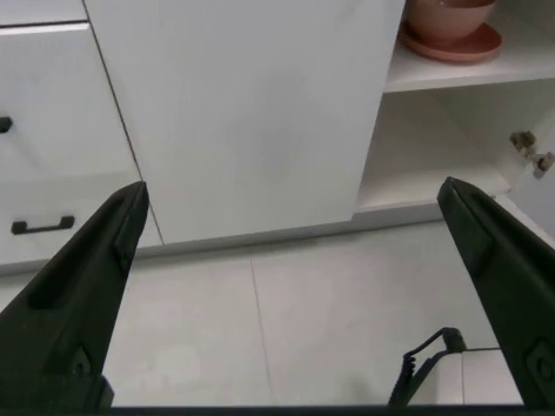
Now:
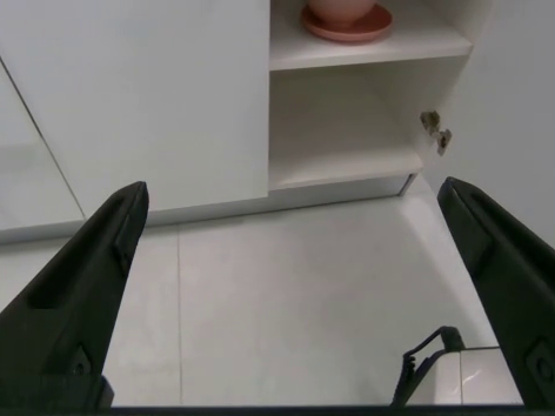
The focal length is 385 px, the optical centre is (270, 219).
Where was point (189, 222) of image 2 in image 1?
[262, 244]
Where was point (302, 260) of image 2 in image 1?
[385, 285]
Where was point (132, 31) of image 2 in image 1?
[253, 54]
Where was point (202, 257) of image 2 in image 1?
[280, 282]
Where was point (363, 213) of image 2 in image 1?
[441, 234]
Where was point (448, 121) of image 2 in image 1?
[547, 143]
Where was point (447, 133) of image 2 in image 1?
[548, 156]
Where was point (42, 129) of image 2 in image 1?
[140, 155]
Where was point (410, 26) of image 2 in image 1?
[516, 44]
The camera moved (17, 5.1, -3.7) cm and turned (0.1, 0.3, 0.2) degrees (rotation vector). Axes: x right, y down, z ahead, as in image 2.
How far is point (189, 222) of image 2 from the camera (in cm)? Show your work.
Same point in image 1: (262, 244)
Lens distortion: small
With the camera's turn undone = (262, 244) rotated by (-0.1, -0.3, -0.2) degrees = (260, 245)
Shift in x = 260 - 189 = 71 px
Pixels from centre = 260 - 270 = -10 px
Depth = (focal length * move right - pixels from centre * move ahead) / shift = (385 * 17 - (-10) * (-3.7)) / 71 = (6545 - 37) / 71 = 6508 / 71 = 91.7 cm
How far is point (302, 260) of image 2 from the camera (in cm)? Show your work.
Same point in image 1: (385, 285)
Lens distortion: small
With the camera's turn undone = (385, 285) rotated by (-0.1, -0.3, -0.2) degrees = (383, 285)
Shift in x = 383 - 302 = 81 px
Pixels from centre = 383 - 270 = 113 px
Depth = (focal length * move right - pixels from centre * move ahead) / shift = (385 * 17 - 113 * (-3.7)) / 81 = (6545 - (-418.1)) / 81 = 6963.1 / 81 = 86.0 cm
